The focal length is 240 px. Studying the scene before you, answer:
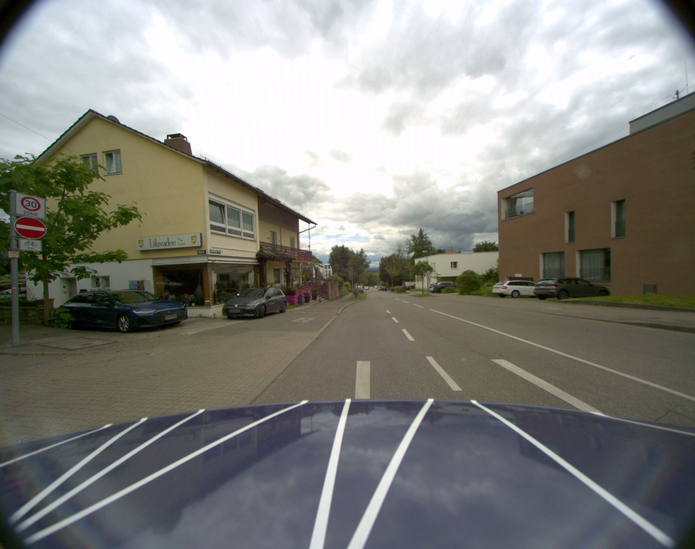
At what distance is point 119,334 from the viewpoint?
8.05 meters

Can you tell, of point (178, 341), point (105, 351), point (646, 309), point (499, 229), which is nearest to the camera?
point (105, 351)

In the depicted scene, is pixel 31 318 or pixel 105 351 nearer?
pixel 105 351

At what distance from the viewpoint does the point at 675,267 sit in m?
14.3

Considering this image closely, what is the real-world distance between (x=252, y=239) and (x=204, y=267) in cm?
427

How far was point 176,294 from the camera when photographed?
15.1 m

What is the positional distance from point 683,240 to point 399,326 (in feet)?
59.8

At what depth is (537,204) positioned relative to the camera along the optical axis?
2265cm

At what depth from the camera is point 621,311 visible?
10768 millimetres

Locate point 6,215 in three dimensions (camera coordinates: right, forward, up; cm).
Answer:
(-1033, 736, 186)

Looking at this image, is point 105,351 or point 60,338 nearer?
point 105,351

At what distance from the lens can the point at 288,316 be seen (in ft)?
42.5

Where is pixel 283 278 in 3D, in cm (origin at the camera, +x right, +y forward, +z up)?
(-588, 2195, -14)

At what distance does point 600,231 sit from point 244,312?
24.5m

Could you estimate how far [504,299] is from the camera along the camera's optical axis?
19.6 m

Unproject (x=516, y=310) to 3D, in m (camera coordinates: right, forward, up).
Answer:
(9.13, 13.31, -1.80)

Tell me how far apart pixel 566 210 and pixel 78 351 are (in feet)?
96.6

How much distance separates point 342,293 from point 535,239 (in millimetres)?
26441

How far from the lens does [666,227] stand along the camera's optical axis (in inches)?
571

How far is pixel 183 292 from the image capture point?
15.5 m

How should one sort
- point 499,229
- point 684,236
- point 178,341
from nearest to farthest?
point 178,341 → point 684,236 → point 499,229

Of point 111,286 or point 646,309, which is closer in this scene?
point 646,309

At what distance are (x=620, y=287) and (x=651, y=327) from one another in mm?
13561
